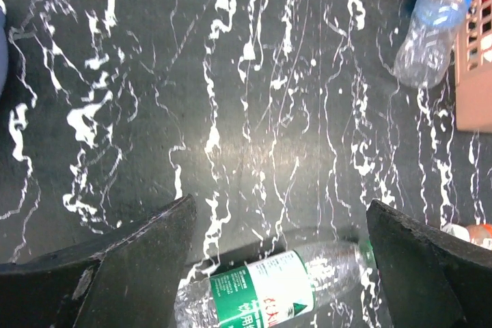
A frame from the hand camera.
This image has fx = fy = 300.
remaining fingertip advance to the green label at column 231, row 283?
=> 1.1 centimetres
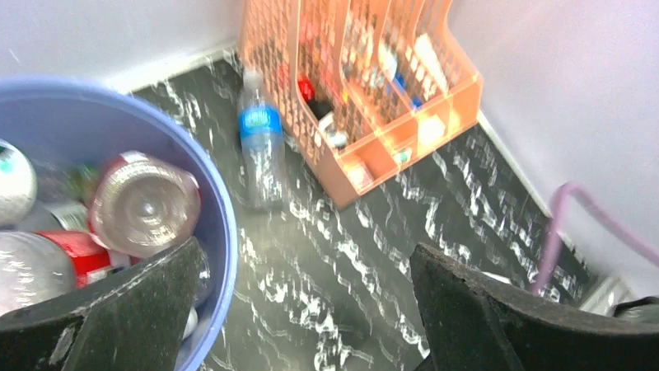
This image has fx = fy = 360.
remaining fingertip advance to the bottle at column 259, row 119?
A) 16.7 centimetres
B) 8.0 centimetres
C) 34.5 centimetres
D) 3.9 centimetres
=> C
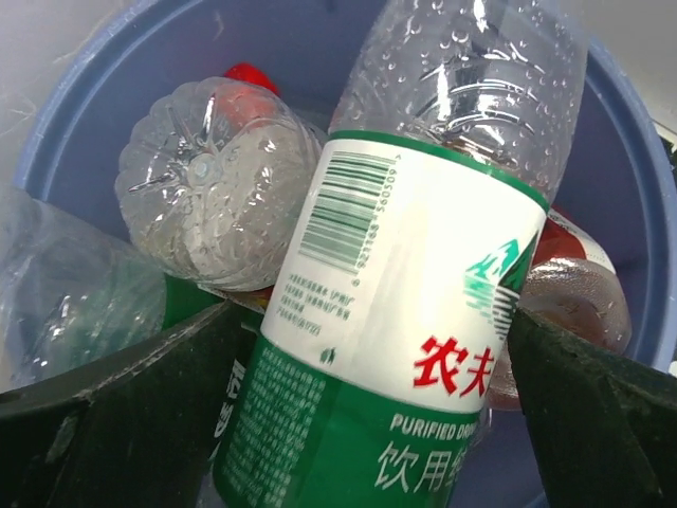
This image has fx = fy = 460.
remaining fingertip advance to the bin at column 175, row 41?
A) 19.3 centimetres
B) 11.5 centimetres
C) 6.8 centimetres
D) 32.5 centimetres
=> B
